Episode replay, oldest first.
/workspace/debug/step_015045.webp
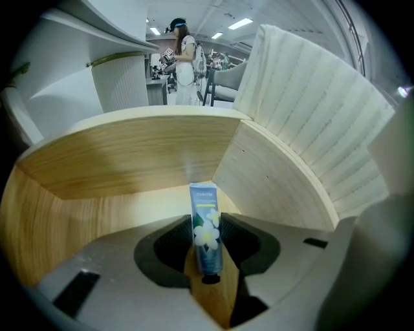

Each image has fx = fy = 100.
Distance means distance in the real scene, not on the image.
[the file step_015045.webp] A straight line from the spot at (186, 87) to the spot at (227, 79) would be 780 millimetres long.
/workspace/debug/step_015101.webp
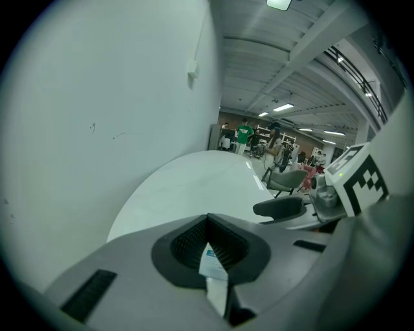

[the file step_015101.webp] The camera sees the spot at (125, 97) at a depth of 192 millimetres.
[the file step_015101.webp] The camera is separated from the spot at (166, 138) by 465 millimetres.
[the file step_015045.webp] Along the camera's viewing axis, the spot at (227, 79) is 608 millimetres out.
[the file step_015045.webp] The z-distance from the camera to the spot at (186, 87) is 1119 millimetres.
